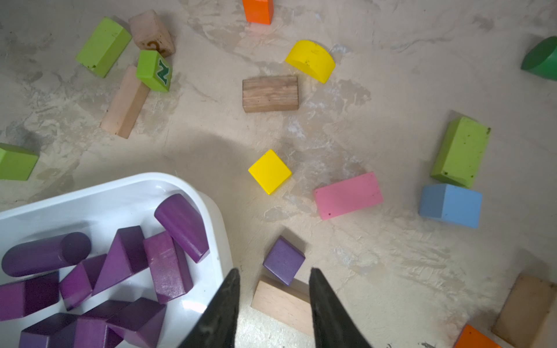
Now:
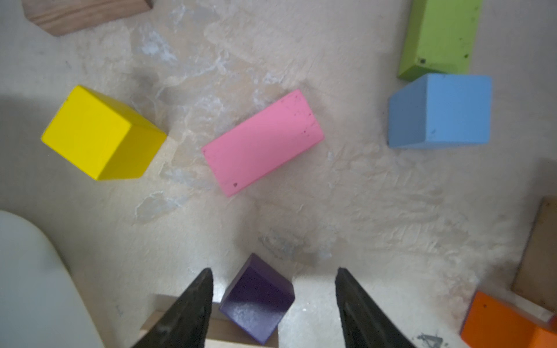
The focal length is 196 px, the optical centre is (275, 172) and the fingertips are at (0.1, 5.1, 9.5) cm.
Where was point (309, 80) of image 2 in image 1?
[376, 165]
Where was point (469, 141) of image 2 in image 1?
[466, 224]
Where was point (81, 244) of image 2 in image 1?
[232, 223]
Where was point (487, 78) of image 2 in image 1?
[480, 194]
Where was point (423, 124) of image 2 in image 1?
[440, 208]
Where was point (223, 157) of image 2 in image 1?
[325, 197]
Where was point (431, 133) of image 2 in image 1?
[444, 215]
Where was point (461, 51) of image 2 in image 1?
[469, 173]
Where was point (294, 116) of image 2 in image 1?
[369, 185]
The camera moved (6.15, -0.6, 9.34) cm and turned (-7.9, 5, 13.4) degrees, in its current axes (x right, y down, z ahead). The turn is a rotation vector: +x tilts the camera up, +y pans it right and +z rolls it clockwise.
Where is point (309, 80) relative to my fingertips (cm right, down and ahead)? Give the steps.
Match in image 1: (376, 165)
Lens distortion: small
Without the rotation = (376, 165) rotated by (7.9, -5, -13.4) degrees = (350, 118)
Disparity in x = 350 - 309 = 41 px
Pixels from centre = 350 - 275 = 75 px
Depth = (focal length * move right - pixels from centre * move ahead) / disparity = (196 * 6.15 - 75 * 9.34) / 41 = (1205.4 - 700.5) / 41 = 504.9 / 41 = 12.3 cm
Right of the camera ≈ 2.2 cm
Down from the camera ≈ -5.4 cm
From the fingertips = (right, down, depth) - fingertips = (2.2, -5.4, 12.3) - (0.1, 5.1, 9.5) = (2.1, -10.5, 2.8) cm
Between the fingers? no
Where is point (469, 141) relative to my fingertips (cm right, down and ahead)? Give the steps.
Match in image 1: (466, 224)
Lens distortion: small
Without the rotation = (466, 224) rotated by (7.9, -5, -13.4) degrees = (437, 154)
Disparity in x = 437 - 469 = -32 px
Pixels from centre = 437 - 275 = 162 px
Depth = (focal length * move right - pixels from centre * move ahead) / disparity = (196 * 6.15 - 162 * 9.34) / (-32) = (1205.4 - 1513.08) / (-32) = -307.68 / (-32) = 9.6 cm
Right of the camera = (x - centre x) * depth / focal length = (469 - 275) * 9.6 / 196 = 9.5 cm
Down from the camera = (y - centre y) * depth / focal length = (141 - 172) * 9.6 / 196 = -1.5 cm
From the fingertips = (right, down, depth) - fingertips = (9.5, -1.5, 9.6) - (0.1, 5.1, 9.5) = (9.4, -6.6, 0.1) cm
Between the fingers? no
